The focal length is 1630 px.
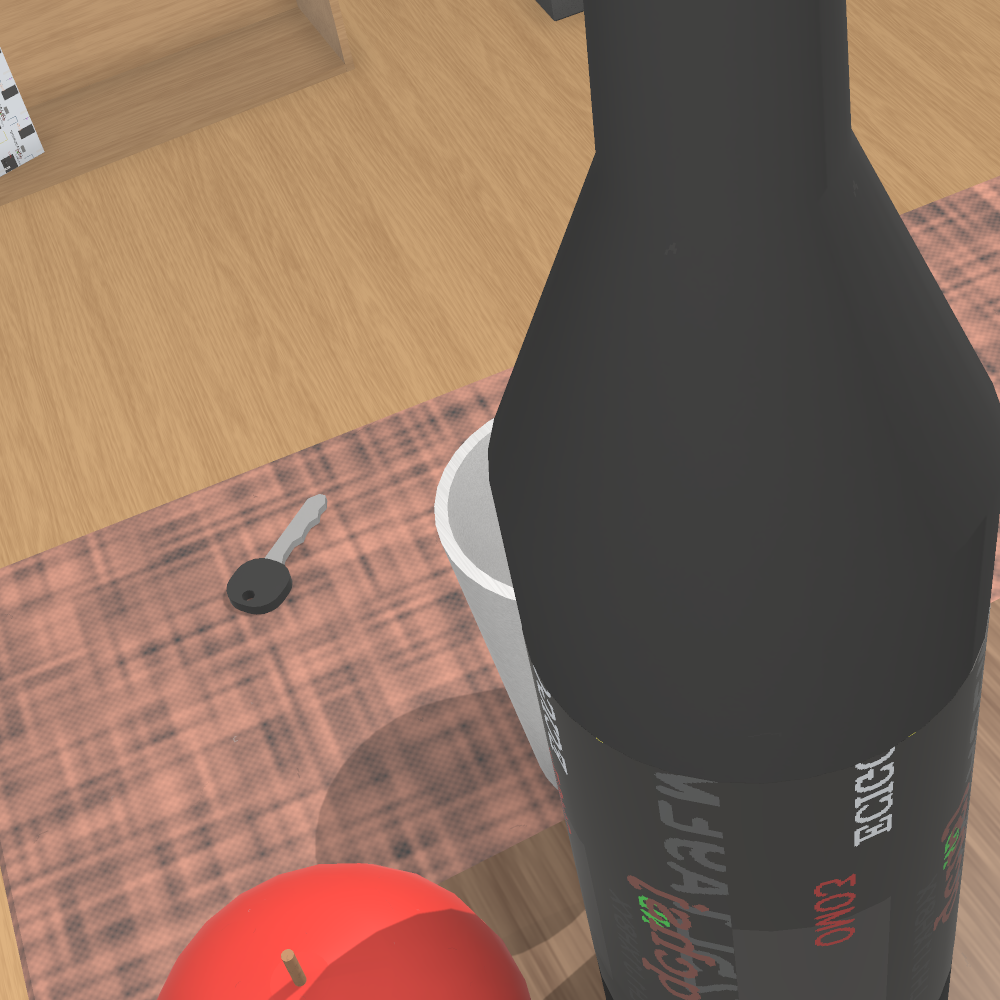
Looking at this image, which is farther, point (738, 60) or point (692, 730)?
point (692, 730)

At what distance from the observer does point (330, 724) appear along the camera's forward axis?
1.476 feet

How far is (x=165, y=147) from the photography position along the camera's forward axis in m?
1.932

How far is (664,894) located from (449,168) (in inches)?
63.08

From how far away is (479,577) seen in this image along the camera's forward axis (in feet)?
1.153

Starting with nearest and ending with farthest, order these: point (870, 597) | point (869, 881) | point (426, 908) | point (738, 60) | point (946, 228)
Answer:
point (738, 60) → point (870, 597) → point (869, 881) → point (426, 908) → point (946, 228)

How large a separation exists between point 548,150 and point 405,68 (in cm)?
26.8

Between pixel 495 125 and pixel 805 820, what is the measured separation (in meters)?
1.679

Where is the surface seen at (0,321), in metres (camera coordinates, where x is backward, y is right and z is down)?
(-1.749, -0.536, -0.192)

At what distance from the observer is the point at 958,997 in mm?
370

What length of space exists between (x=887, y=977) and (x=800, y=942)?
3.0 cm

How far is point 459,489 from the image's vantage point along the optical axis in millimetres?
377

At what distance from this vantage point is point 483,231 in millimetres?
1729

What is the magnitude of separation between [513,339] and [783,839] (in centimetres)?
136.6

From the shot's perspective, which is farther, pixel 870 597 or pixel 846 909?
pixel 846 909

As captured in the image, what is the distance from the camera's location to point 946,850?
28.4cm

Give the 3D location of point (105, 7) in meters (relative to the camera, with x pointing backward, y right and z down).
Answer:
(-1.982, -0.480, -0.599)

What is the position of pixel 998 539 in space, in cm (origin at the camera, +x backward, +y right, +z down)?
(-45.9, 14.0, 1.1)

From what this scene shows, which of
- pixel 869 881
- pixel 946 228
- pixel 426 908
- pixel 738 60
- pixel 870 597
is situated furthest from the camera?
pixel 946 228

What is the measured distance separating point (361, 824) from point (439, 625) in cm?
6.7

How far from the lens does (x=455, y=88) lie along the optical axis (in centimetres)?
192.4

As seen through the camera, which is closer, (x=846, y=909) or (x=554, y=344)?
(x=554, y=344)

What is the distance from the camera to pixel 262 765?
0.444 m
